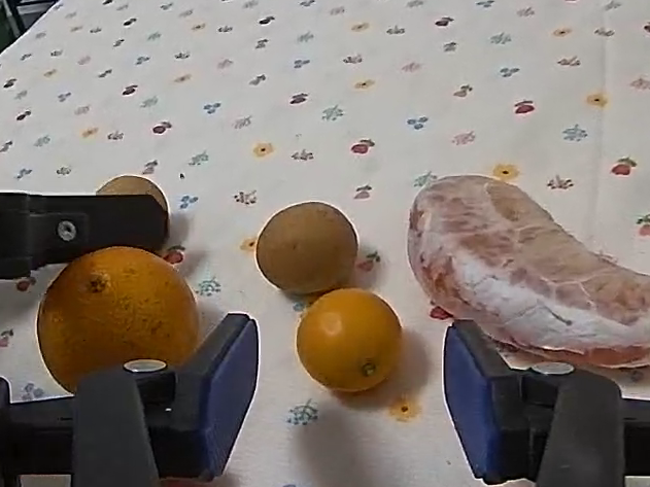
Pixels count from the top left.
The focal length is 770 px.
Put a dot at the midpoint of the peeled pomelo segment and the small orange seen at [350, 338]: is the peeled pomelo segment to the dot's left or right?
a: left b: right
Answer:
b
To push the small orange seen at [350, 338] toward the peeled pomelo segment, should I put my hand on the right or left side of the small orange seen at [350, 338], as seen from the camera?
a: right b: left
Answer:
b
